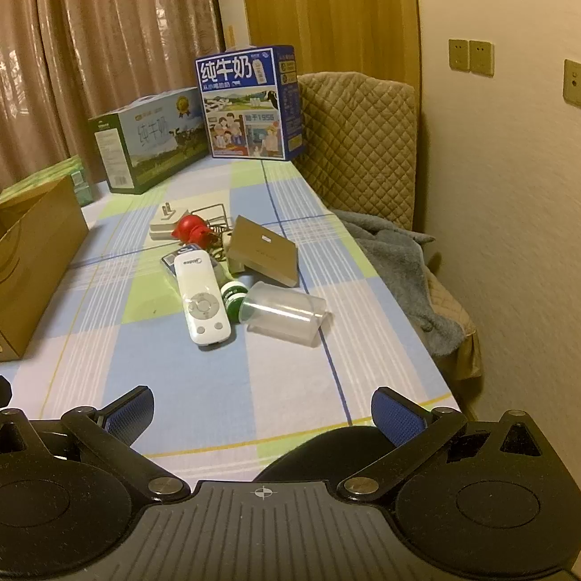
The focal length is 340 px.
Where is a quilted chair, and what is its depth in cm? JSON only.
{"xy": [358, 139], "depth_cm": 80.4}
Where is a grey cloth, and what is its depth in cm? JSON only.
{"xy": [402, 264], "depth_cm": 78.4}
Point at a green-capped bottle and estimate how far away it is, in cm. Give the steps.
Location: (235, 301)
Opposite edges: (227, 313), (236, 281)
Apparent size = √((236 - 227)² + (313 - 281)²) = 33 px
True size ≈ 3.6 cm
Distance = focal length × true size / apparent size = 340 × 3.6 / 33 = 37.1 cm
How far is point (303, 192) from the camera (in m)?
0.589
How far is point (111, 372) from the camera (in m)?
0.320
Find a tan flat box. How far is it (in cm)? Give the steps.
Location: (264, 257)
Opposite edges: (231, 235), (297, 266)
Apparent size = √((297 - 231)² + (266 - 235)²) = 73 px
True size ≈ 8.7 cm
Distance = focal length × true size / apparent size = 340 × 8.7 / 73 = 40.5 cm
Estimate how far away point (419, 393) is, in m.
0.259
